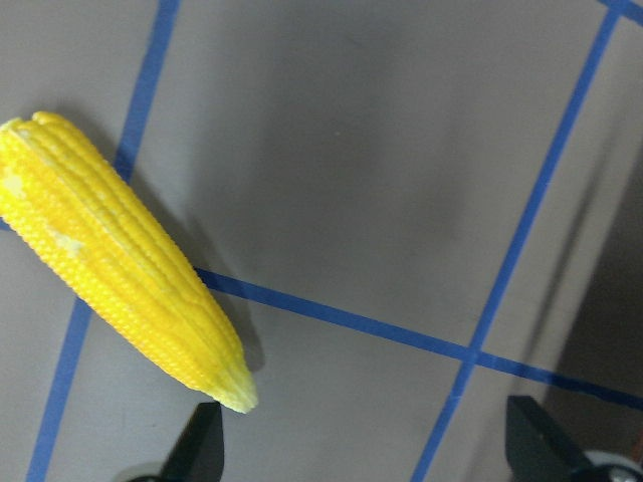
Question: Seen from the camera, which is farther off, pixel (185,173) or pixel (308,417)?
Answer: pixel (308,417)

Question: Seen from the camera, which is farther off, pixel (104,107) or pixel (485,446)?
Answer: pixel (485,446)

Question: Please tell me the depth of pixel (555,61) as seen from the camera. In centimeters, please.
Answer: ~28.3 cm

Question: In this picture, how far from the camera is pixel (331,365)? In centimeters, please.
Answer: ~30.1 cm

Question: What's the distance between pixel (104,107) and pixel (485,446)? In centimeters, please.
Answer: ~33.4 cm

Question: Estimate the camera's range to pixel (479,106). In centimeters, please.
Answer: ~28.1 cm

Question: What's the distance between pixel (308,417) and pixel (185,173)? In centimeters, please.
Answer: ~17.5 cm

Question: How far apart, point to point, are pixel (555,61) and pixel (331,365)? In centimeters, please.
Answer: ~23.4 cm

